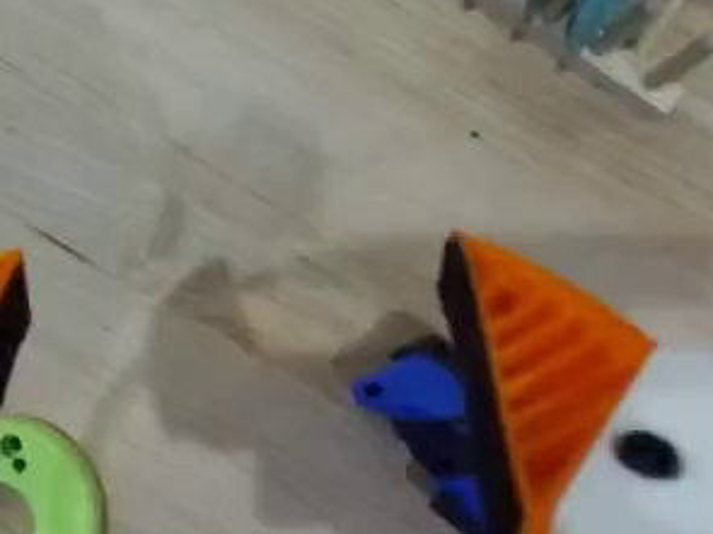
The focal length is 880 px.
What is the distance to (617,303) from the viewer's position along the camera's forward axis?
1.328ft

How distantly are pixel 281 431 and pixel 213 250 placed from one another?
0.279 ft

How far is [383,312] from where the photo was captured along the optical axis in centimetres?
39.6

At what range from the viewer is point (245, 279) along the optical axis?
392mm

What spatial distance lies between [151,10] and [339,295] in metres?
0.157

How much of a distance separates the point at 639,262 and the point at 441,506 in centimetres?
13.5

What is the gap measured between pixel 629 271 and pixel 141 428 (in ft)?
0.729

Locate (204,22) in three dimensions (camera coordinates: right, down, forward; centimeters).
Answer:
(-6.9, -11.2, 39.6)

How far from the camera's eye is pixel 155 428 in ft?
1.268

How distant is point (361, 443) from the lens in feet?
1.289

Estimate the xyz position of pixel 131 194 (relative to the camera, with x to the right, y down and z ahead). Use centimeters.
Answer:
(-10.1, -3.3, 39.0)

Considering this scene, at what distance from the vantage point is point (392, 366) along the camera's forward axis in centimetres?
37.5

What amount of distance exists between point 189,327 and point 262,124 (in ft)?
0.319

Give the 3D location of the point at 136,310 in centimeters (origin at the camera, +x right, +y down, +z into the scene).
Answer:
(-9.8, 2.0, 38.8)

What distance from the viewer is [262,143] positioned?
0.395m

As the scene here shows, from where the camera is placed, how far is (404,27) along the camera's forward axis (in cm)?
40.2

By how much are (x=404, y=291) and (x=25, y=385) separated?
0.174 m

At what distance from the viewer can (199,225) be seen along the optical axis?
0.392m
